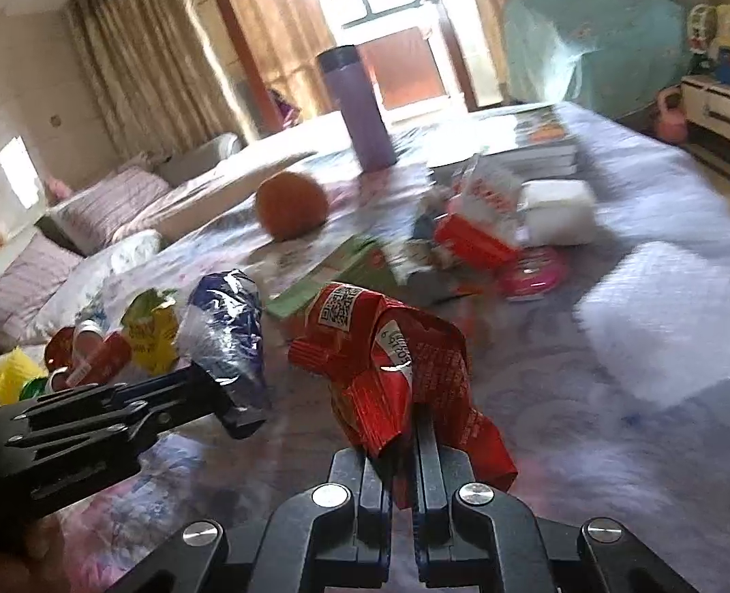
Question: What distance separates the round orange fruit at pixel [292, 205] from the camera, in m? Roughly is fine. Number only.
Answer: 0.5

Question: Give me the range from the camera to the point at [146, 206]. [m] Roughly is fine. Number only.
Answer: 2.2

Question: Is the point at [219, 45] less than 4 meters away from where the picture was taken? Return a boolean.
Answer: True

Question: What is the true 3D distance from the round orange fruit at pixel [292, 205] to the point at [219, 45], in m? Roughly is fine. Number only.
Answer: 2.7

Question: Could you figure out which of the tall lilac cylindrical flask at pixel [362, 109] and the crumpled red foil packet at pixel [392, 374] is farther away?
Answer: tall lilac cylindrical flask

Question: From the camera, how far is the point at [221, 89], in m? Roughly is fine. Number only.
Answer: 2.4

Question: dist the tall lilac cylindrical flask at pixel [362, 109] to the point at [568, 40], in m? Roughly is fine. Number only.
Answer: 1.5

